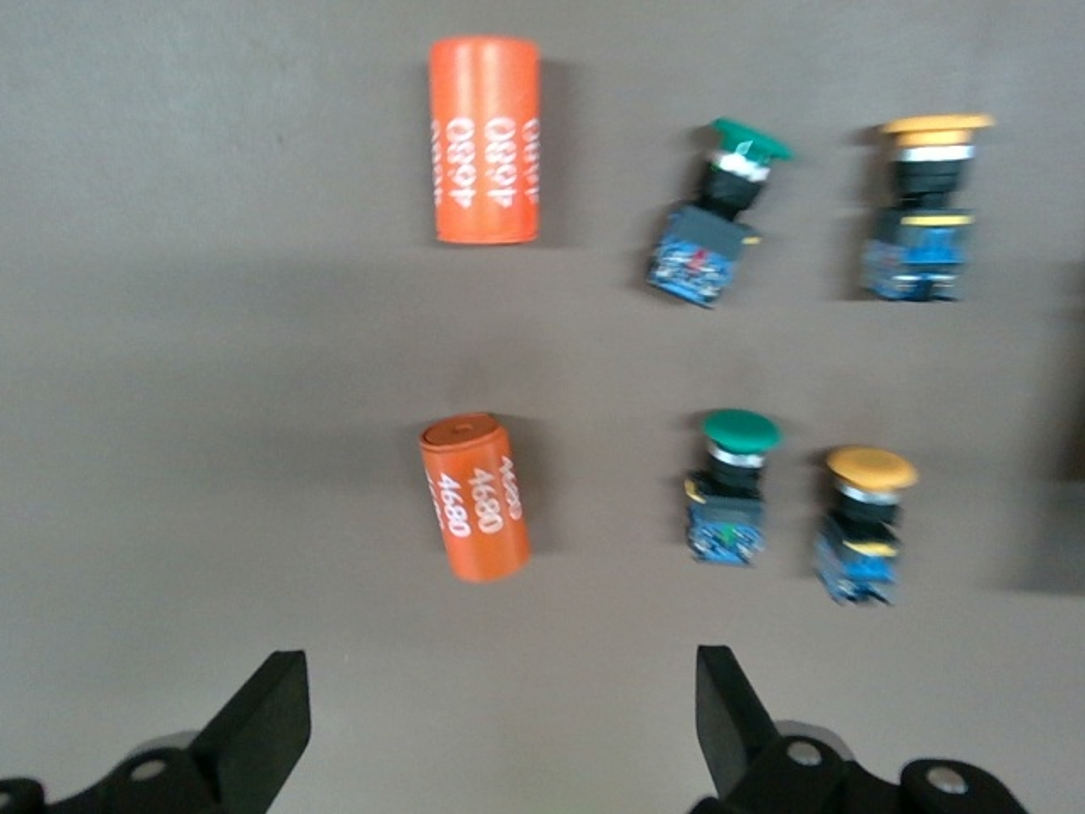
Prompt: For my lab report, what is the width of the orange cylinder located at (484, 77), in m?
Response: Roughly 0.045m.

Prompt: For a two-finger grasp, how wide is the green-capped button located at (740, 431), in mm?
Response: Roughly 38mm.

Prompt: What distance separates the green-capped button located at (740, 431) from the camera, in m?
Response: Roughly 0.330m.

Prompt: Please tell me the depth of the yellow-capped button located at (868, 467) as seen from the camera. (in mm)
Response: Roughly 334mm.

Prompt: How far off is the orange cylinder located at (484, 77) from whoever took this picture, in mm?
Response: Roughly 266mm.

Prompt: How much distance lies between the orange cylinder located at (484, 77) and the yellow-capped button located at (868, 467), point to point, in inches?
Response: Roughly 10.2in.

